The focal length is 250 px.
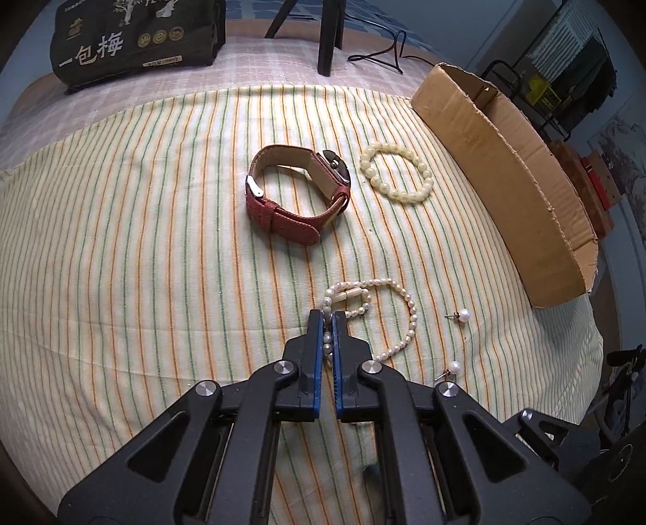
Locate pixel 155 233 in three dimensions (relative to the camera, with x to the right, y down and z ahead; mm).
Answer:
(-93, -12, 114)

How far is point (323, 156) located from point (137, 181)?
121 millimetres

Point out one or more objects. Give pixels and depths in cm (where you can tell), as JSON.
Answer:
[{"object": "striped cloth", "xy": [120, 242], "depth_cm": 10.6}, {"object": "red-strap watch", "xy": [298, 189], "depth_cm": 14.8}, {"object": "cream bead bracelet", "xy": [398, 177]}, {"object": "pearl necklace", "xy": [412, 324]}, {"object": "clothes rack", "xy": [565, 81]}, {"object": "black printed bag", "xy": [133, 36]}]

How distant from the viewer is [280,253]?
13.0 centimetres

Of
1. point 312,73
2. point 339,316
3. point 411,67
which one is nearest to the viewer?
point 339,316

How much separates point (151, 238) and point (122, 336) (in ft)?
0.182

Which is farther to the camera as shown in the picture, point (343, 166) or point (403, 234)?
point (403, 234)

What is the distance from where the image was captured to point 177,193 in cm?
12.6

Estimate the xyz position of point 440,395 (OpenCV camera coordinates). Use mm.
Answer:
(37, 44, 63)

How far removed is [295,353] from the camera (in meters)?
0.090

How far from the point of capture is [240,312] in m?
0.113

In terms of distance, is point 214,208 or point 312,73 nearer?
point 214,208

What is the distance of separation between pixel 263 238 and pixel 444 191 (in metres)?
0.149

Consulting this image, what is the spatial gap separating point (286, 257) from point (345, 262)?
3.2 centimetres

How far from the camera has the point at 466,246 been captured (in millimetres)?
168

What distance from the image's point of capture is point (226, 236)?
125 millimetres

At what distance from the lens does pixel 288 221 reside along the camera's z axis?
0.119m

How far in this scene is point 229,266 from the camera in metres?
0.120
